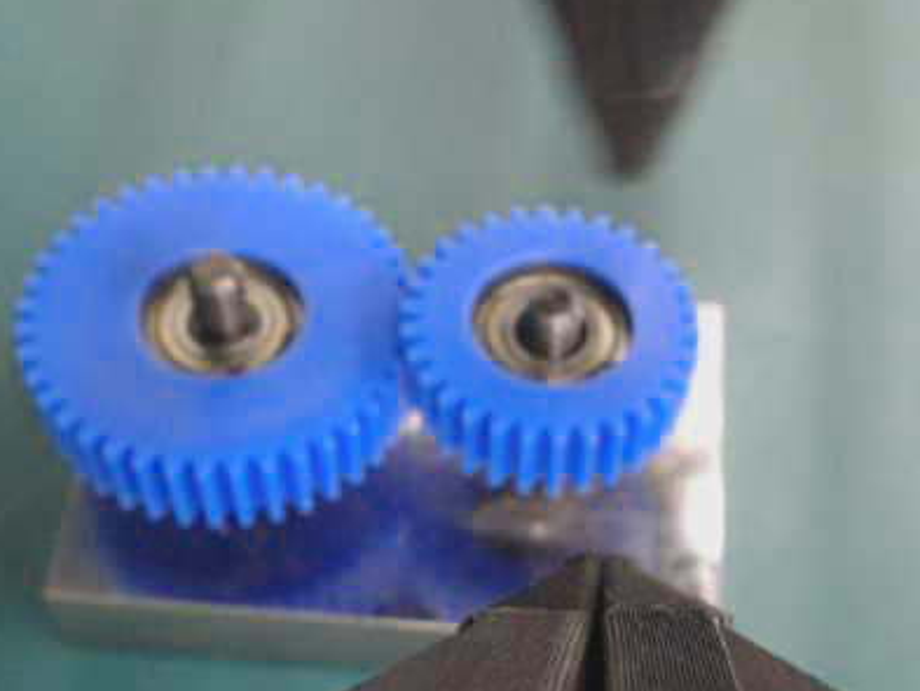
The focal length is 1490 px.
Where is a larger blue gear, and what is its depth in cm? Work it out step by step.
Position in the image: (188, 448)
Edges: (17, 349), (396, 349)
Span in the image = 396 - 17 = 379 px
Actual span ≈ 7.6 cm
Depth = focal length * actual span / span in the image = 1490 * 7.6 / 379 = 29.9 cm
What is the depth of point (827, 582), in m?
0.362
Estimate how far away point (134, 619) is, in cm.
32.6
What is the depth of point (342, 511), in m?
0.337
